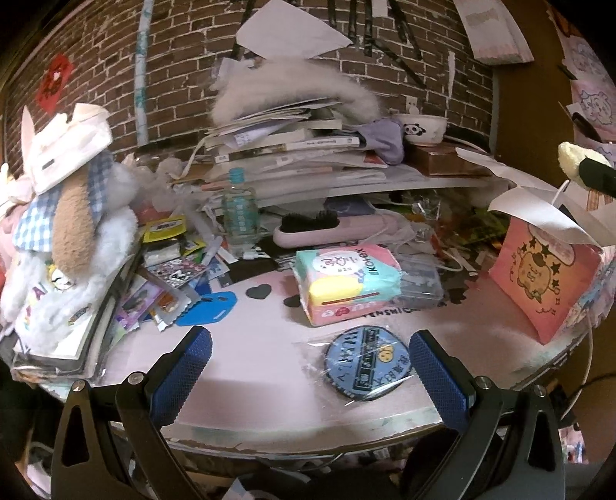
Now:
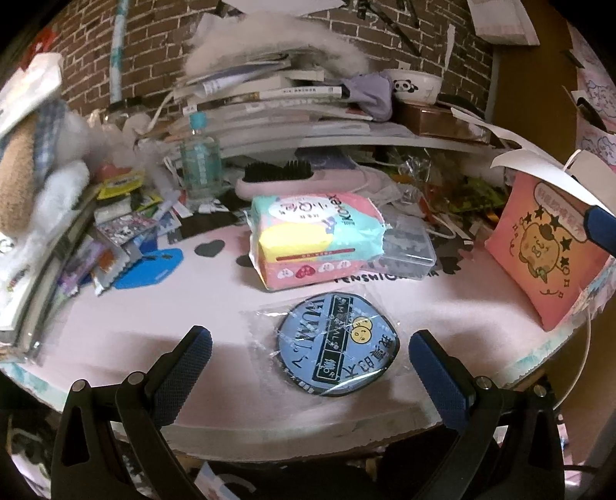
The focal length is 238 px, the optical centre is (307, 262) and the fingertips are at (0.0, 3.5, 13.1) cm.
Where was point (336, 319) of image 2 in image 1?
[367, 345]
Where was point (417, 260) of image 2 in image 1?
[428, 296]
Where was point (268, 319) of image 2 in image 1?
[316, 348]
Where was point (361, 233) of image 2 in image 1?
[383, 280]
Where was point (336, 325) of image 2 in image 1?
[367, 350]
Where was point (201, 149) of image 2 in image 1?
[240, 201]
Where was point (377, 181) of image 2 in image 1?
[394, 224]
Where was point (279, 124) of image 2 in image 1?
[306, 176]
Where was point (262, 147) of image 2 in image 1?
[293, 198]
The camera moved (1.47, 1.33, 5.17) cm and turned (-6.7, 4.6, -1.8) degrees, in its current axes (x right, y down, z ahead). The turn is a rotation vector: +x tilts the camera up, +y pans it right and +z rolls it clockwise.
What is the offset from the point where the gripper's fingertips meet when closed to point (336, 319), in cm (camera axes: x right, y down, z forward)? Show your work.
Match in image 1: (367, 345)
Lens distortion: small
Corrected for the turn = (367, 345) rotated by (6.7, -4.6, 1.8) degrees = (343, 315)
Parallax in x = 343 − 336 = 7 px, too small to triangulate
Depth ≈ 13.6 cm
Right of the camera = (x − centre x) × depth / focal length = (336 − 307) × 13.6 / 238 = 1.7 cm
Down from the camera = (y − centre y) × depth / focal length = (319 − 262) × 13.6 / 238 = 3.3 cm
From the fingertips = (right, down, depth) − fingertips = (1.7, 3.3, 13.6) − (0.0, 3.5, 13.1) = (1.7, -0.2, 0.5) cm
Between the fingers? maybe
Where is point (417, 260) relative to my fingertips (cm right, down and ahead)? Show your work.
Match in image 1: (428, 296)
Lens distortion: too large to triangulate
Depth ≈ 18.4 cm
Right of the camera ≈ 9.2 cm
Down from the camera ≈ -0.1 cm
From the fingertips = (right, down, depth) − fingertips = (9.2, -0.1, 18.4) − (0.0, 3.5, 13.1) = (9.2, -3.6, 5.3) cm
Between the fingers? no
